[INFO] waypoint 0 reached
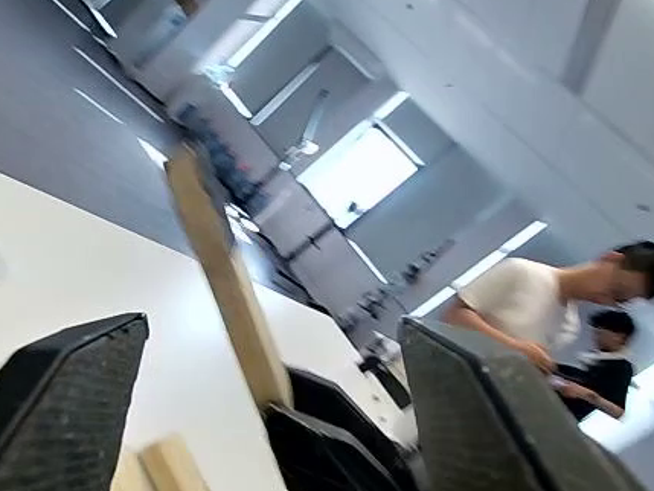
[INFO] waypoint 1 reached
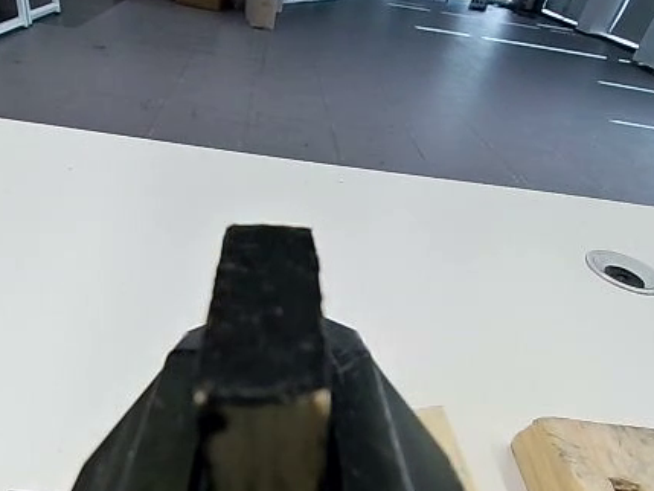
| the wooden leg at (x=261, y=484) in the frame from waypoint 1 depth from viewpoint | 0.058 metres |
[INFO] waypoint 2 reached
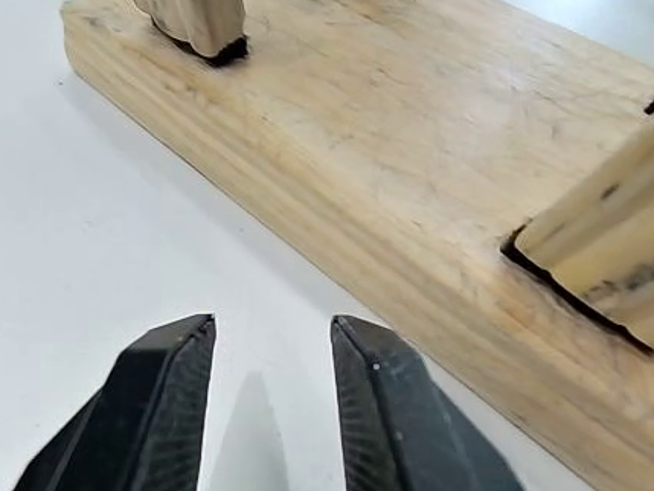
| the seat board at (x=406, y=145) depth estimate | 0.143 metres |
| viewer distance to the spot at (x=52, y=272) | 0.133 metres |
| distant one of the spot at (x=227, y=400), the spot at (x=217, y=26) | the spot at (x=217, y=26) |
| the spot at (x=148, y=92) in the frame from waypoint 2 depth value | 0.163 metres |
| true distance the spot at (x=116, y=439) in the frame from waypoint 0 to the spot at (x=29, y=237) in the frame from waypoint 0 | 0.413 metres |
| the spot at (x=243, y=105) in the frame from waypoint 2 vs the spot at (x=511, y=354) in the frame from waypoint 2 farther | the spot at (x=243, y=105) in the frame from waypoint 2 |
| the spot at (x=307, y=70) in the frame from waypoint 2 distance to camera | 0.162 metres |
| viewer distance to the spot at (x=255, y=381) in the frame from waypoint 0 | 0.159 metres |
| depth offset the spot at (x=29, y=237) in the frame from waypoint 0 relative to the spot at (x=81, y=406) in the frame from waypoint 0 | 0.347 metres |
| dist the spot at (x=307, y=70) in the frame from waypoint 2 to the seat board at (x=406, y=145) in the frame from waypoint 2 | 0.045 metres |
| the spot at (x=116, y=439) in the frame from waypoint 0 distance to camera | 0.079 metres |
